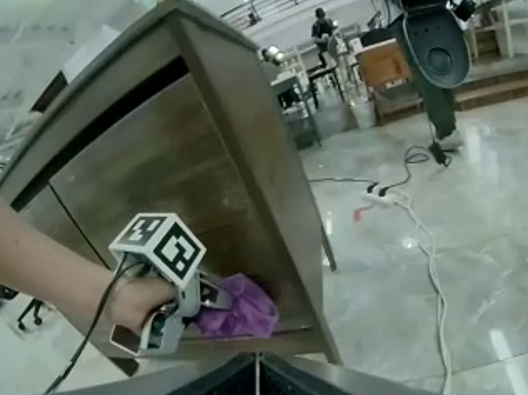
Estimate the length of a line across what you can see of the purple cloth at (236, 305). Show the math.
Real size ≈ 10.0 cm
Opposite edges: (236, 275), (236, 335)
Size in pixels = 335 − 275 = 60 px
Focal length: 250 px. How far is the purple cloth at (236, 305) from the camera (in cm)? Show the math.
Distance from the camera = focal length × real size ÷ size in pixels = 250 × 10.0 ÷ 60 = 41.7 cm
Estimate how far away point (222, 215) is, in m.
0.357
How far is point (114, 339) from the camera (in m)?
0.278
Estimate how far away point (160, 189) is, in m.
0.355
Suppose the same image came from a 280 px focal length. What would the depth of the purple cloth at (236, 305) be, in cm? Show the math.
Distance from the camera = focal length × real size ÷ size in pixels = 280 × 10.0 ÷ 60 = 46.7 cm
